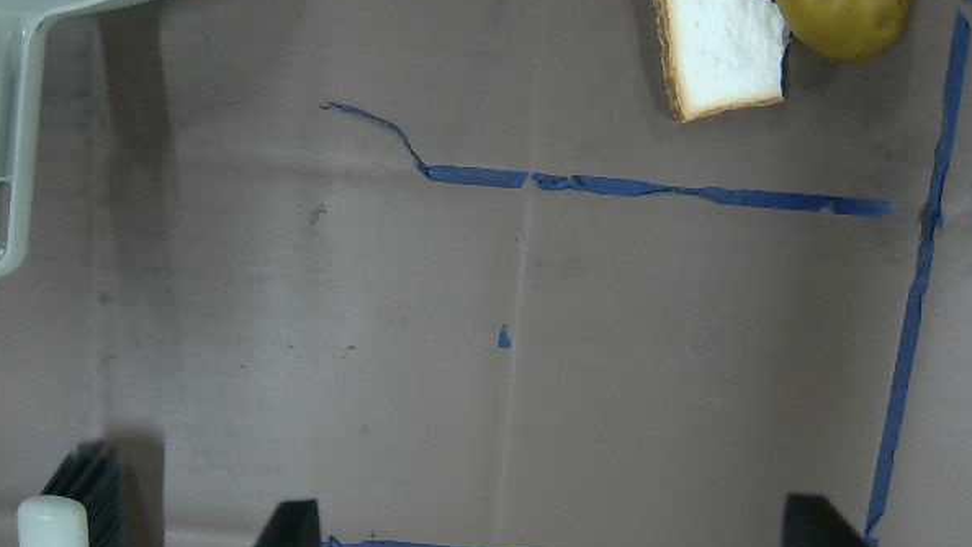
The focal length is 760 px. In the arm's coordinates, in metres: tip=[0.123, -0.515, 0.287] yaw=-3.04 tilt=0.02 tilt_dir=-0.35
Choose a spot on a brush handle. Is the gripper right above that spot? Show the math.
Brush handle: at (51, 523)
Going straight down, the gripper lands at: (522, 287)
Error right in the image ~ -0.264 m
Error up in the image ~ -0.119 m
Image right, in the arm's axes = (cos(yaw), sin(yaw)) = (cos(-3.04), sin(-3.04)) = (-0.995, -0.101)
Image up, in the arm's axes = (-sin(yaw), cos(yaw)) = (0.101, -0.995)
Move = error right * image right + error up * image up = -0.264 * (-0.995, -0.101) + (-0.119) * (0.101, -0.995) = (0.251, 0.145) m
Target = tip + move = (0.123, -0.515) + (0.251, 0.145) = (0.374, -0.370) m
Length of the move = sqrt(0.251**2 + 0.145**2) = 0.290 m
Lined up (within 0.02 m)? 0.290 >= 0.02, so no
